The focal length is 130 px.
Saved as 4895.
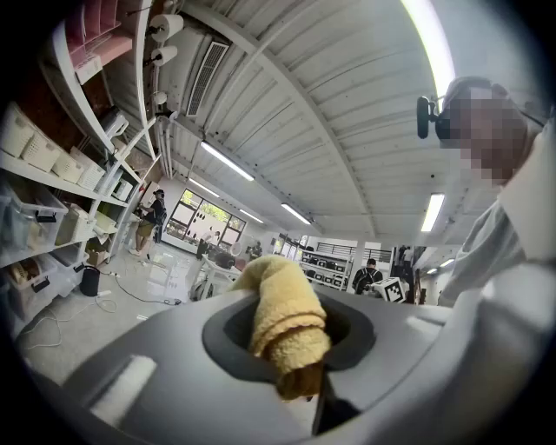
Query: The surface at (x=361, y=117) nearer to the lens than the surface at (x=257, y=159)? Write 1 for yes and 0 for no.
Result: 1
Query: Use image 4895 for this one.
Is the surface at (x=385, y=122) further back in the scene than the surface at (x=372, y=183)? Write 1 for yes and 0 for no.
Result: 0
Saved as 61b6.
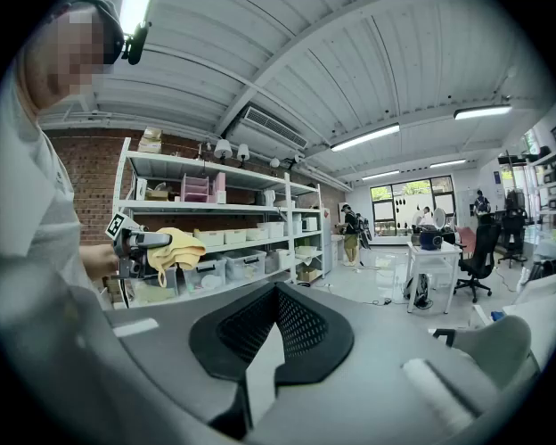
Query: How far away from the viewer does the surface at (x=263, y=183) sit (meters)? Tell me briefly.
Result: Maybe 1.99 m.
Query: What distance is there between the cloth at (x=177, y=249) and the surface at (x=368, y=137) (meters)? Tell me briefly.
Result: Roughly 2.67 m.
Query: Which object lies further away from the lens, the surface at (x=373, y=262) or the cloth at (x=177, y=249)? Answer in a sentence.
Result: The surface at (x=373, y=262) lies farther out.
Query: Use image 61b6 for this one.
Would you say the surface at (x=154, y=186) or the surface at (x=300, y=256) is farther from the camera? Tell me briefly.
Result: The surface at (x=300, y=256), I'd say.
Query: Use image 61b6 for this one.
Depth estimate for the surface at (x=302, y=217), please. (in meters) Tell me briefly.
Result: Around 2.82 m.
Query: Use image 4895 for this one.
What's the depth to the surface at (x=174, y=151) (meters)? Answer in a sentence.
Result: I'd estimate 3.10 m.
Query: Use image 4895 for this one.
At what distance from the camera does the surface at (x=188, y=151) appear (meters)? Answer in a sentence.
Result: I'd estimate 2.95 m.
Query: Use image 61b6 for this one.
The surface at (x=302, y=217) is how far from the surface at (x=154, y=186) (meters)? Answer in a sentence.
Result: That's roughly 2.57 m.
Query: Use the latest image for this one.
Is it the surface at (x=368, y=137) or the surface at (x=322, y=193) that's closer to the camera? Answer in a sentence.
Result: The surface at (x=368, y=137) is nearer.
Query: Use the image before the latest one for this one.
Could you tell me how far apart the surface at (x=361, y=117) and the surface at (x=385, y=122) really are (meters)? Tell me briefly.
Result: roughly 0.30 m
